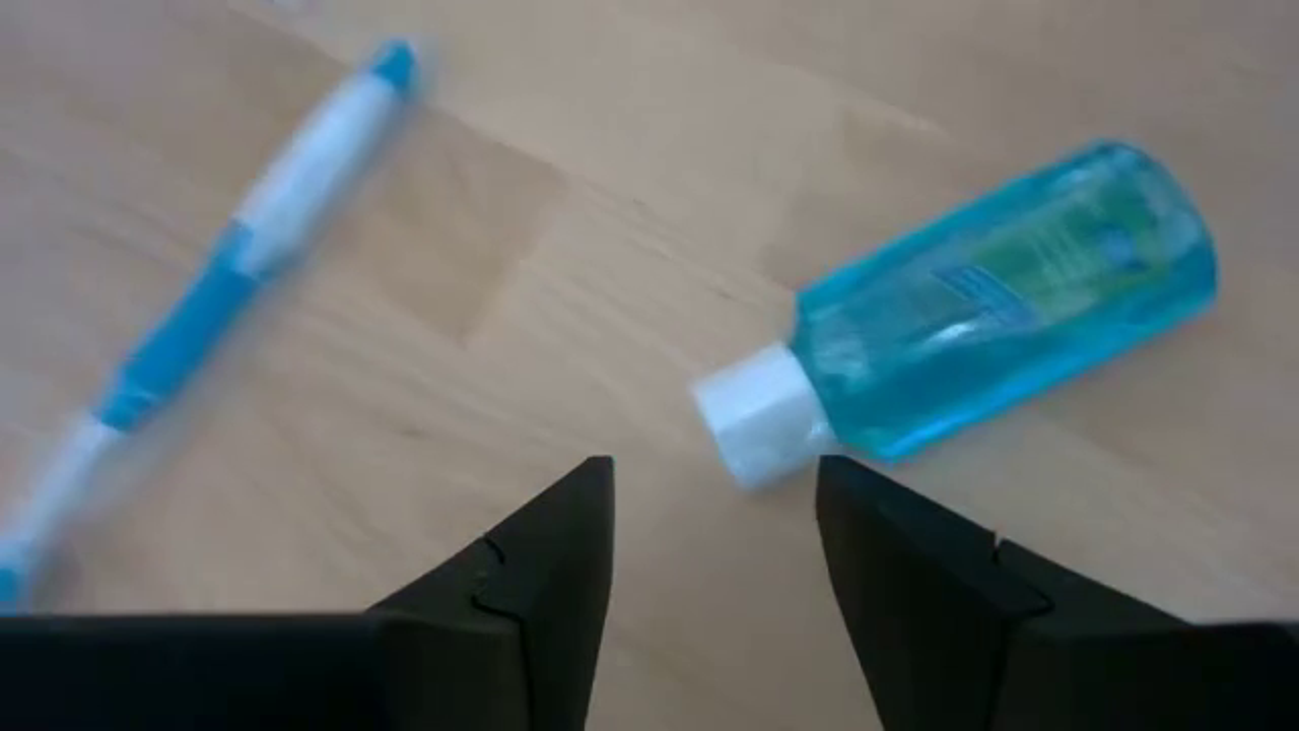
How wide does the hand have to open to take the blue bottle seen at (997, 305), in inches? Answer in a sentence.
The true width of the blue bottle seen at (997, 305) is 1.5 inches.
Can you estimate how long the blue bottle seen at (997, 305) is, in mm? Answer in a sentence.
The overall length of the blue bottle seen at (997, 305) works out to 96 millimetres.
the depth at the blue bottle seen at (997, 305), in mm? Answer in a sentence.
From the lens, the blue bottle seen at (997, 305) is about 119 millimetres away.
